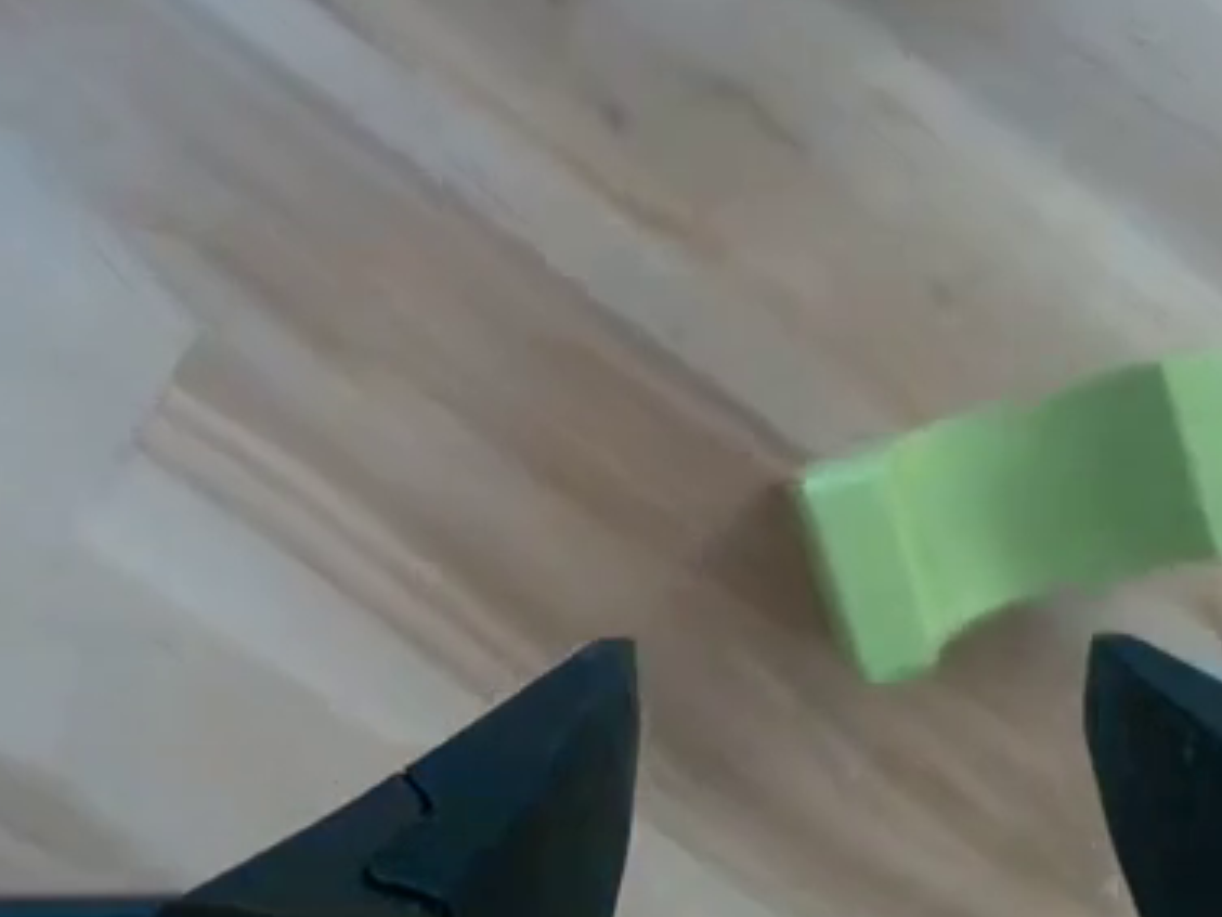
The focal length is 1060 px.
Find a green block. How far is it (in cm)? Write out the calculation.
Location: (1083, 486)
Edge pixels: (1006, 404), (1070, 582)
Apparent size = √((1070 − 1006)² + (582 − 404)²) = 189 px
Physical size ≈ 2.8 cm
Distance from the camera = focal length × physical size ÷ apparent size = 1060 × 2.8 ÷ 189 = 15.7 cm
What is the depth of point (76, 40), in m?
0.155
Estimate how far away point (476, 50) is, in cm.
16.0
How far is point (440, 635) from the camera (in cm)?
16.6
